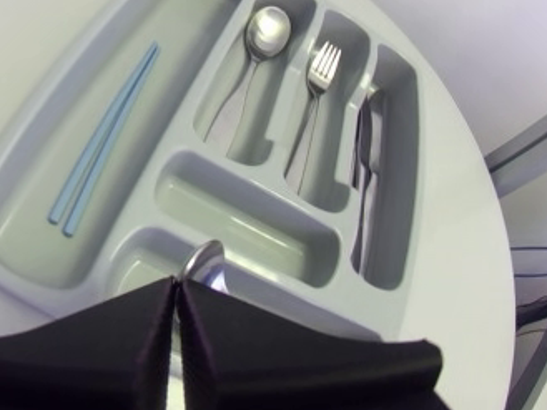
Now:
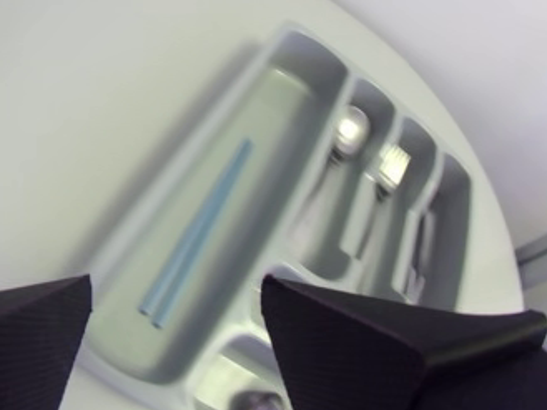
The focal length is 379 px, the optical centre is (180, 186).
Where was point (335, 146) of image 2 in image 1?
[252, 44]
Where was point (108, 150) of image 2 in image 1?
[12, 72]
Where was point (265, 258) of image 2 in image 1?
[164, 146]
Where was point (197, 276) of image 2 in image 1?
[105, 179]
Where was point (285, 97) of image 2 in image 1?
[196, 6]
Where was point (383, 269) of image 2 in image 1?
[324, 163]
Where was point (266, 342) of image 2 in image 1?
[178, 234]
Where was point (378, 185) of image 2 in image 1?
[309, 80]
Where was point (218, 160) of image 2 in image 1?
[125, 67]
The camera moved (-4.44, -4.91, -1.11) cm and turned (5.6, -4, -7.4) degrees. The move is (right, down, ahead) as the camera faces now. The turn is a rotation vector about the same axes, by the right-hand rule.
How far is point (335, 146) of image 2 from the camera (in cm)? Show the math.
Match in image 1: (252, 44)
Lens distortion: too large to triangulate
Depth ~ 34.7 cm
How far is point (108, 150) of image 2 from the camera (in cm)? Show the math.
Match in image 1: (12, 72)
Lens distortion: too large to triangulate
Depth ~ 29.1 cm
